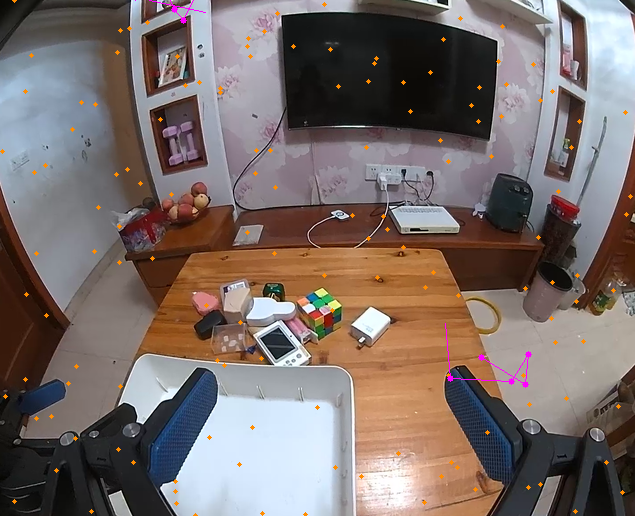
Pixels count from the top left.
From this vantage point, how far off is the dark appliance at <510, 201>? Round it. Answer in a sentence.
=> The depth is 117 cm.
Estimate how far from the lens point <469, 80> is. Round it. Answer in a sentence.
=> The depth is 100 cm.
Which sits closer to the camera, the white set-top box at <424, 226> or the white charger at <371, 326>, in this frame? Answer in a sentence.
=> The white charger is closer.
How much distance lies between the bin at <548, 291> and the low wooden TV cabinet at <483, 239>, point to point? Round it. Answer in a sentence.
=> They're about 48 cm apart.
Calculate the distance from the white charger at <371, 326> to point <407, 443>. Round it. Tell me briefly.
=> approx 20 cm
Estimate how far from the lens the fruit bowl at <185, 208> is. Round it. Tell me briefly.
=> Depth: 117 cm.
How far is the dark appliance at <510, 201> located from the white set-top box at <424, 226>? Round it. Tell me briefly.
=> About 54 cm.
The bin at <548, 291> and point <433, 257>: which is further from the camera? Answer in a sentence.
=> The bin at <548, 291> is the more distant one.
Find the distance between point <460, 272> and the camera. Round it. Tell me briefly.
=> Roughly 131 cm.
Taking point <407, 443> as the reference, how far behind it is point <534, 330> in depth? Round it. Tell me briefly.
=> Close to 84 cm.
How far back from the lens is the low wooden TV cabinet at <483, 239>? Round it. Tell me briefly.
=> Depth: 120 cm.
